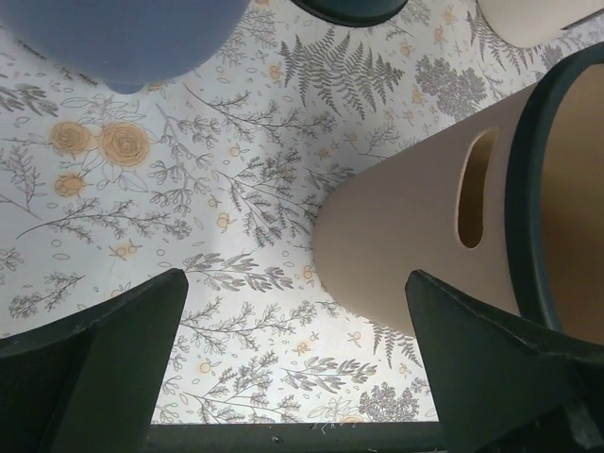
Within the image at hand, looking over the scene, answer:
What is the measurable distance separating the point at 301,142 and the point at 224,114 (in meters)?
0.082

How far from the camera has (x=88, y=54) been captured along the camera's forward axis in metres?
0.238

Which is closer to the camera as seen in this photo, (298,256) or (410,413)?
(298,256)

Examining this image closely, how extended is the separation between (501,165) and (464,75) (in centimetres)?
38.7

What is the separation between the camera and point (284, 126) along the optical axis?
0.375 metres

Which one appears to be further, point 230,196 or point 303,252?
point 303,252

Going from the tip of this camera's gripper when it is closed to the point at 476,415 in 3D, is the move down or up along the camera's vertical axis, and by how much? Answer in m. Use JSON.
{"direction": "down", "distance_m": 0.028}

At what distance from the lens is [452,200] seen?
0.188 meters

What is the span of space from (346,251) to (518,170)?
16.9 centimetres

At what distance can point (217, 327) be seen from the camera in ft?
1.105

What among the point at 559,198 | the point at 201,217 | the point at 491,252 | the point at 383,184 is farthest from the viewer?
the point at 201,217

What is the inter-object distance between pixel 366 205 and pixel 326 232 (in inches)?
3.06

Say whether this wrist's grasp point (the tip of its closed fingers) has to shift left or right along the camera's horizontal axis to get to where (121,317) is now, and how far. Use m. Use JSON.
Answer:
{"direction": "left", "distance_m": 0.045}

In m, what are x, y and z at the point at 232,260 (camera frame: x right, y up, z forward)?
(-0.067, -0.027, 0.346)

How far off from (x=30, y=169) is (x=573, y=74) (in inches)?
14.19

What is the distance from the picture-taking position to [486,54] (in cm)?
50.0

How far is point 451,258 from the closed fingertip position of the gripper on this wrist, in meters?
0.088

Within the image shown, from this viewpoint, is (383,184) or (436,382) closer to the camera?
(436,382)

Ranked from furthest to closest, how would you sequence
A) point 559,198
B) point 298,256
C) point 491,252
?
point 298,256 > point 559,198 > point 491,252

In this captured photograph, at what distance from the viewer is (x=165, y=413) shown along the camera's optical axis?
0.315 m

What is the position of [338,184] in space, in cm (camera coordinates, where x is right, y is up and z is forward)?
(3.7, 5.1, 39.5)

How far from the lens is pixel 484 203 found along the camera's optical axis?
167 mm

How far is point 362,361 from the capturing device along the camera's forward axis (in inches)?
15.52

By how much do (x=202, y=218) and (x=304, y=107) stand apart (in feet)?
0.522

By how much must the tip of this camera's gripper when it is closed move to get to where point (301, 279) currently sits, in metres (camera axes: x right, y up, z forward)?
(0.001, -0.030, 0.223)

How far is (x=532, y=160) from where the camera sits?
14.8 cm

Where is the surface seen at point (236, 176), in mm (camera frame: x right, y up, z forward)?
(-65, 53, 352)
